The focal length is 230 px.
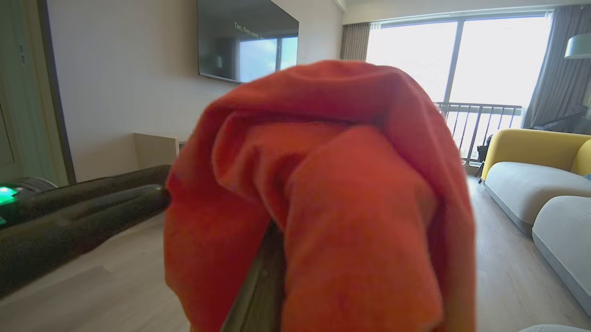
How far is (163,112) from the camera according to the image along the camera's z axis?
146.4cm

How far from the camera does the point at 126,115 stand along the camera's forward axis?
129.4cm

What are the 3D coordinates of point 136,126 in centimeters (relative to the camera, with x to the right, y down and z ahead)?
(-94.0, -24.4, 134.6)

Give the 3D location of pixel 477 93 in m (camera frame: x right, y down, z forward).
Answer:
(2.428, -0.979, 2.986)

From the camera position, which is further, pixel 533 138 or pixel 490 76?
pixel 490 76

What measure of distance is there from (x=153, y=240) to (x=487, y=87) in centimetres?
394.7

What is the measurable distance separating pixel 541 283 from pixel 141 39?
7.744 ft

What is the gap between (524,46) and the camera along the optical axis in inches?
104.41

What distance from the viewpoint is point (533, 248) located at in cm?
122.7

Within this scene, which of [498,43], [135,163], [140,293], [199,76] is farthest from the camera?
[498,43]

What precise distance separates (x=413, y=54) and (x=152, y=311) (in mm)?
3919

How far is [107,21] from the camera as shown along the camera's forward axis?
3.755ft

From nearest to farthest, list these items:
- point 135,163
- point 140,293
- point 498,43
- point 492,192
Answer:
point 140,293
point 135,163
point 492,192
point 498,43

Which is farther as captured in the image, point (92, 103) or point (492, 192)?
point (492, 192)

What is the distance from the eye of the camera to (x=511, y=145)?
215.1 centimetres

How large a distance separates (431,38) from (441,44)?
0.510ft

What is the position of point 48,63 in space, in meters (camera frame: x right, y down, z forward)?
(-1.151, -0.485, 1.008)

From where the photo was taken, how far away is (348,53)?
11.605 ft

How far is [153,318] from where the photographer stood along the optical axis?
0.716 metres

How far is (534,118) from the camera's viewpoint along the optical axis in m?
2.647

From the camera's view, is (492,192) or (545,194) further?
(492,192)

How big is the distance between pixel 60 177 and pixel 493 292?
2.058 m

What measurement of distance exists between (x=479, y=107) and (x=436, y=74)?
718 millimetres
